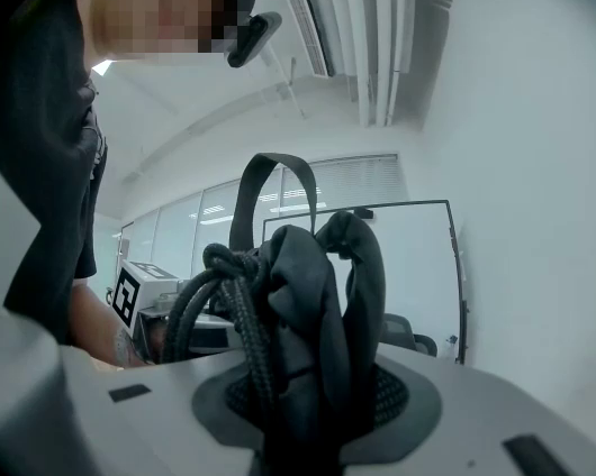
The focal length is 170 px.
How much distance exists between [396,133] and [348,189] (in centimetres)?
75.2

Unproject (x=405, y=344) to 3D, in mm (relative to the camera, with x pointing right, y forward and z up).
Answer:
(439, 536, -435)

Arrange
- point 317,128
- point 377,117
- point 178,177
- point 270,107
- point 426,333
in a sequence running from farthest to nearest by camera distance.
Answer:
point 178,177 → point 270,107 → point 317,128 → point 377,117 → point 426,333

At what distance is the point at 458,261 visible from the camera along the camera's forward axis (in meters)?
0.66

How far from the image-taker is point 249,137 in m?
1.95

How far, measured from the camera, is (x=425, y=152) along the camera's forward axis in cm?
117.7

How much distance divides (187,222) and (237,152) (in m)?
1.08

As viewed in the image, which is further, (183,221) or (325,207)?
(183,221)

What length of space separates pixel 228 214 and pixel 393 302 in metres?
1.69

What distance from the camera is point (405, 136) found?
4.182 ft

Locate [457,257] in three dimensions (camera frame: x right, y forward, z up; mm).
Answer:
(834, 670, -85)

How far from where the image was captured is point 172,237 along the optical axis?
2.09 metres

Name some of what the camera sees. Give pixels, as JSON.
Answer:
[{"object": "black cord", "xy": [236, 296]}]

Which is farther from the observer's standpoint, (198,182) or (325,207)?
(198,182)

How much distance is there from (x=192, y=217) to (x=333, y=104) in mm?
2112

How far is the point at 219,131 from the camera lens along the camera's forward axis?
223.0 cm

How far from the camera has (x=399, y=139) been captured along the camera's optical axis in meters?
1.29

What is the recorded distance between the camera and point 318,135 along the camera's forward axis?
1.59m
